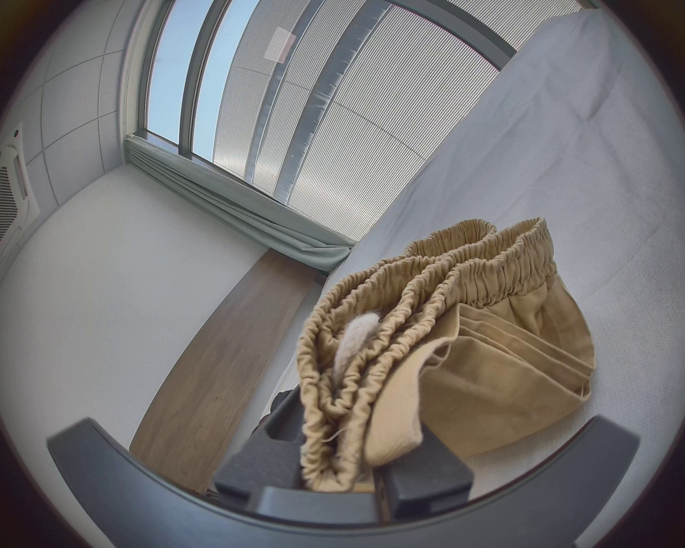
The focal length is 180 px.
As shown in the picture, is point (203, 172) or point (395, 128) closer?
point (395, 128)

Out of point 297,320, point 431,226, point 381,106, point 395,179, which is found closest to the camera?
point 431,226

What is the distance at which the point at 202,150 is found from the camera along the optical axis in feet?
3.464

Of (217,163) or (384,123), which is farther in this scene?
(217,163)

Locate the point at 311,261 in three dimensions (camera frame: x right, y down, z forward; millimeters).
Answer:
(-188, -83, 1168)

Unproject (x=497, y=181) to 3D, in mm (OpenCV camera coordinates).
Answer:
(229, -136, 202)

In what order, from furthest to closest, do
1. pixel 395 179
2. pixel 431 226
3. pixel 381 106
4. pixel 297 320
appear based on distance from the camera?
pixel 297 320
pixel 395 179
pixel 381 106
pixel 431 226

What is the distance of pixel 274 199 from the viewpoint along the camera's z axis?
3.631 ft

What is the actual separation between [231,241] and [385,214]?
3.435ft

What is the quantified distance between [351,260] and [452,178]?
619 mm

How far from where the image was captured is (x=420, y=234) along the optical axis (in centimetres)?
37.1

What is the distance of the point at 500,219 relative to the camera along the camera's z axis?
173 mm

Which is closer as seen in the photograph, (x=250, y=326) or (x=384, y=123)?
(x=384, y=123)

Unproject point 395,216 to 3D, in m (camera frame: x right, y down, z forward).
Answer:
(0.197, -0.213, 0.647)

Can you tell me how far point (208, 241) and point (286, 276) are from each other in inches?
23.91

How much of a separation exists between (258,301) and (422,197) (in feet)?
3.155

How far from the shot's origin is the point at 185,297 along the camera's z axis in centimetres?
83.9

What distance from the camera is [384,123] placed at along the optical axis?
721 mm

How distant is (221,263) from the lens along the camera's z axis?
105.8cm

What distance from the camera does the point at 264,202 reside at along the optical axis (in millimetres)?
1041

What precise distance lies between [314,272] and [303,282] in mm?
122

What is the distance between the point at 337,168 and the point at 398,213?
506mm

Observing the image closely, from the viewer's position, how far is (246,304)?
38.13 inches
